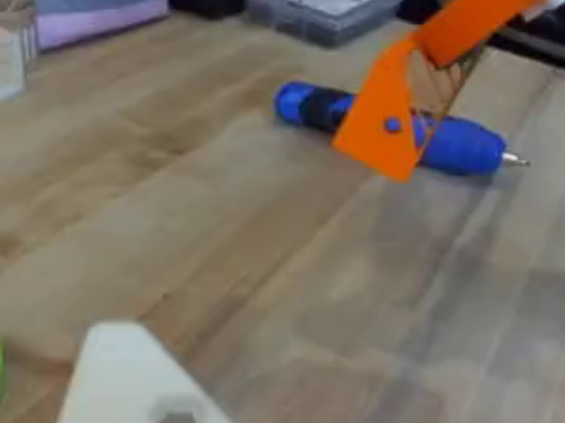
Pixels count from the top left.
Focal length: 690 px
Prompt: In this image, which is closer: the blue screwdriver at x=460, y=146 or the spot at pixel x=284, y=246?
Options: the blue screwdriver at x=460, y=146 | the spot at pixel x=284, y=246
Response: the spot at pixel x=284, y=246

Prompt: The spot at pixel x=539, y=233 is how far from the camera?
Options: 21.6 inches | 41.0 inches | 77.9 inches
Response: 21.6 inches

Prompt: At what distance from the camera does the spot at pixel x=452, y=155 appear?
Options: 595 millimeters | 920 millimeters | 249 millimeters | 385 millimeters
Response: 595 millimeters

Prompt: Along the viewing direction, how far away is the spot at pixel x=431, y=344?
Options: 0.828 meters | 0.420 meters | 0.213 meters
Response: 0.420 meters

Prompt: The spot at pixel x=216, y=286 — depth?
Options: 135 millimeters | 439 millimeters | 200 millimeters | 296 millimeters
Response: 439 millimeters

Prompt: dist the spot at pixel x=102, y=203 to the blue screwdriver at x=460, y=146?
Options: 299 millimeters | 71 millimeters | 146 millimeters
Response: 299 millimeters

